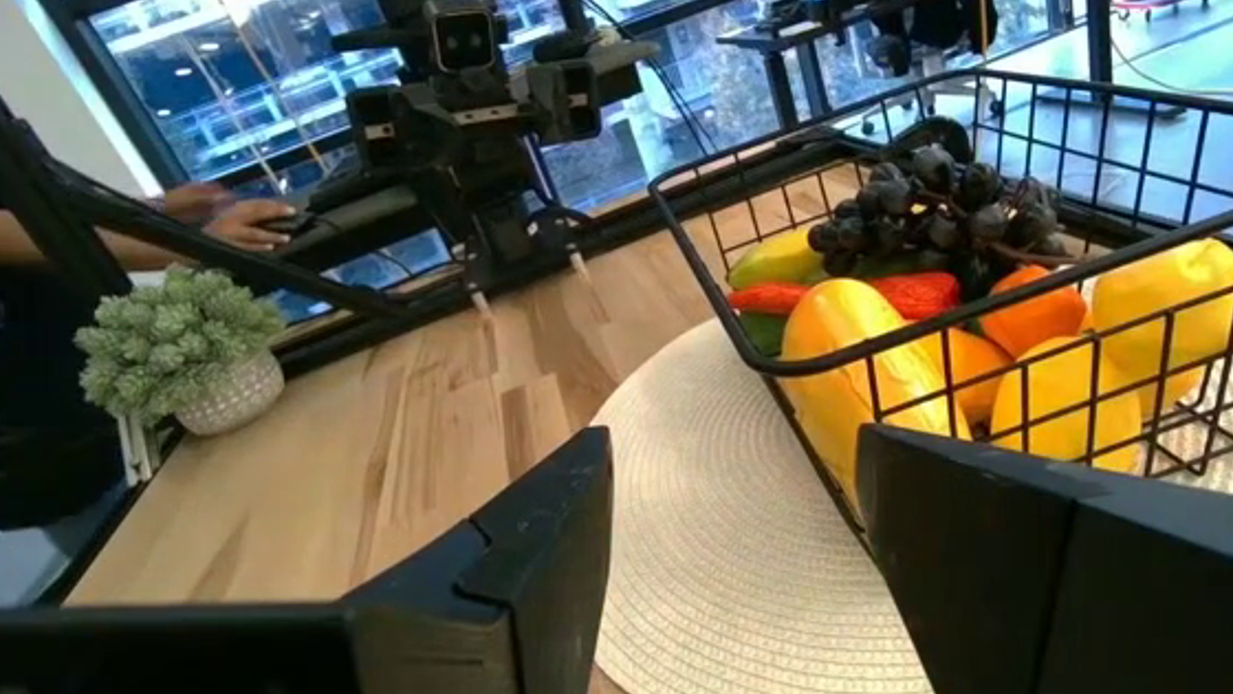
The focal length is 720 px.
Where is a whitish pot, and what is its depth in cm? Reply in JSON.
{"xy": [232, 395], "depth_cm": 63.6}
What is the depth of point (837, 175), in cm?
75.0
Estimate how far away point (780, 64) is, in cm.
293.1
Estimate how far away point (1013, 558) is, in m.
0.066
